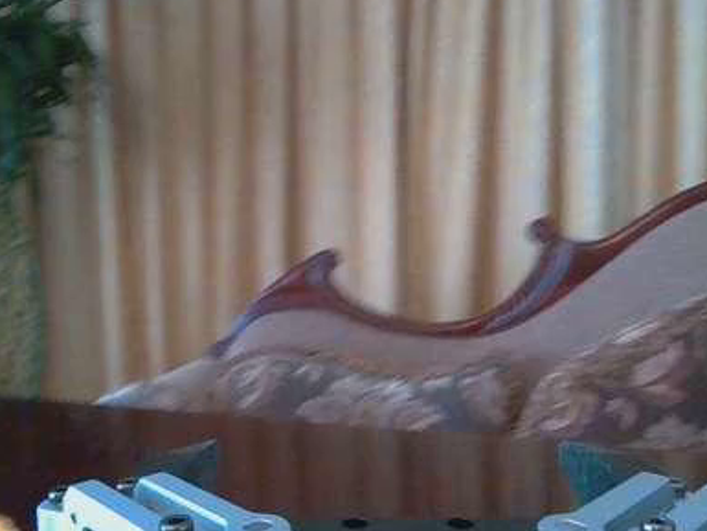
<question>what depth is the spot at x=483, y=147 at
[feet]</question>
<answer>Estimated at 8 ft.</answer>
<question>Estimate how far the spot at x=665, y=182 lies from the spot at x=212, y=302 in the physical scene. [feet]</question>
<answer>Around 5 ft.</answer>
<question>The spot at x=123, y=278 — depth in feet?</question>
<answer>Roughly 9 ft from the viewpoint.</answer>
